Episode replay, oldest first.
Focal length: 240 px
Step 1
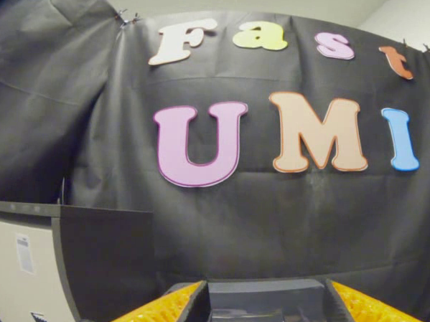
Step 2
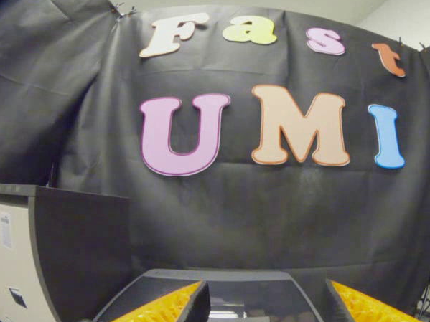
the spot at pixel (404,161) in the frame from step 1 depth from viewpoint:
64.3 centimetres
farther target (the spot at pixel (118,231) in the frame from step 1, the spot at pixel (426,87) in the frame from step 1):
the spot at pixel (426,87) in the frame from step 1
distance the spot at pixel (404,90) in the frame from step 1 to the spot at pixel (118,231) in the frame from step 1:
114.5 centimetres
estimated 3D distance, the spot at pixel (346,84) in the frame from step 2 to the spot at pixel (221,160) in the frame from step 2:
57.3 centimetres
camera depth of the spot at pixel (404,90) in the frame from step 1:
73.7 centimetres
